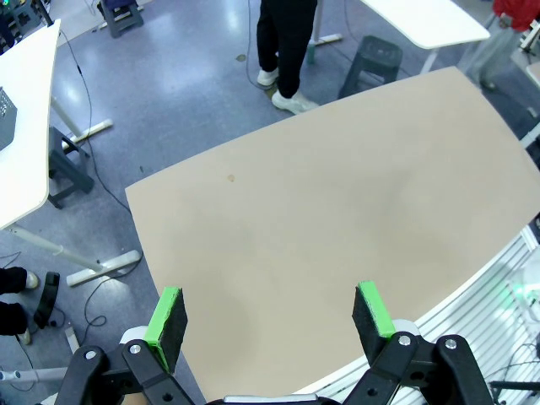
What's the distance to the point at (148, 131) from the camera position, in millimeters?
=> The point at (148, 131) sits about 1894 mm away.
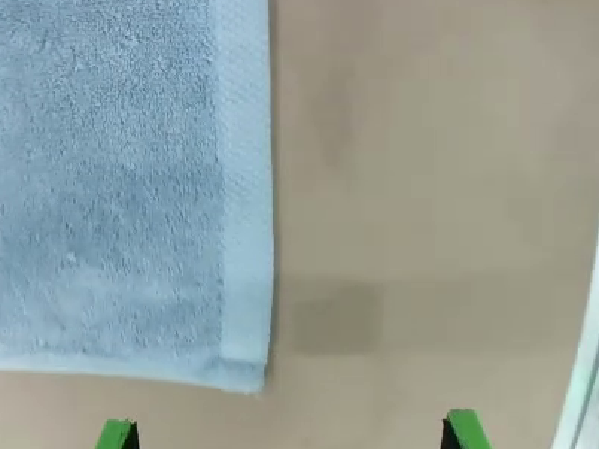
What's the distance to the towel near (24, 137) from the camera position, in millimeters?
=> The towel near (24, 137) sits about 178 mm away.
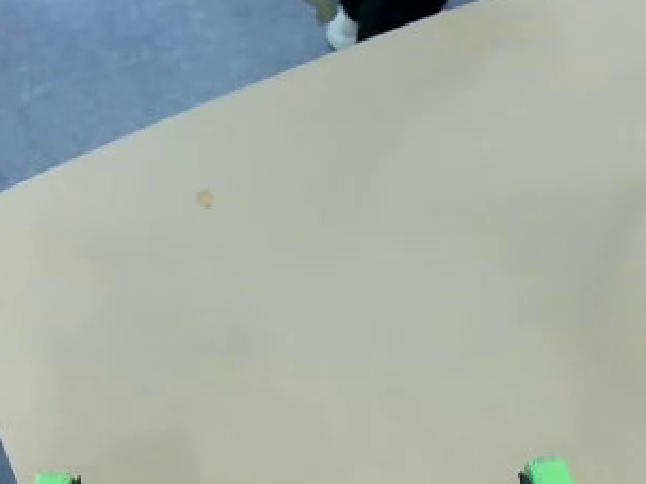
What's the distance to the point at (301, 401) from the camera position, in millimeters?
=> The point at (301, 401) sits about 653 mm away.
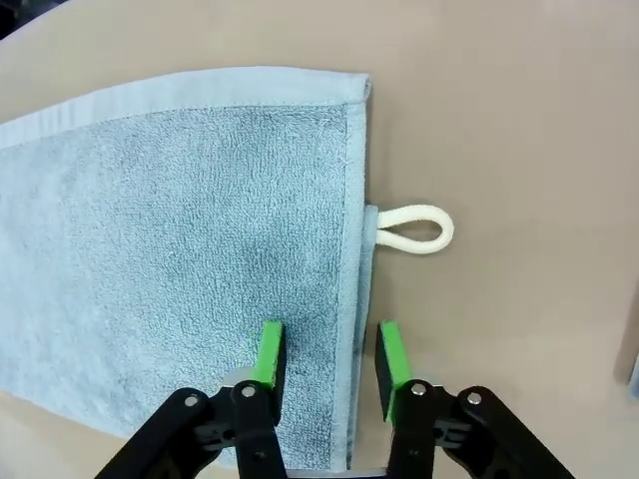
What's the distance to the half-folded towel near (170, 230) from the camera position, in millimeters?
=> The half-folded towel near (170, 230) sits about 159 mm away.
